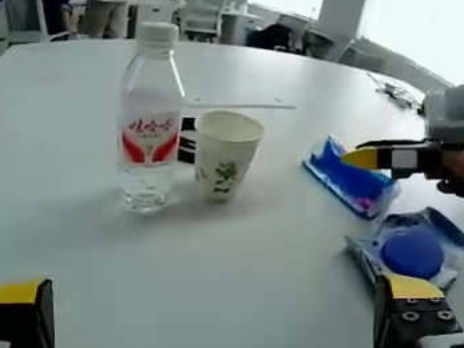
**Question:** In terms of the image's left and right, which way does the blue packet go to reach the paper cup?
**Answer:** left

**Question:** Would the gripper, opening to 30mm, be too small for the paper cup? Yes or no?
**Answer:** yes

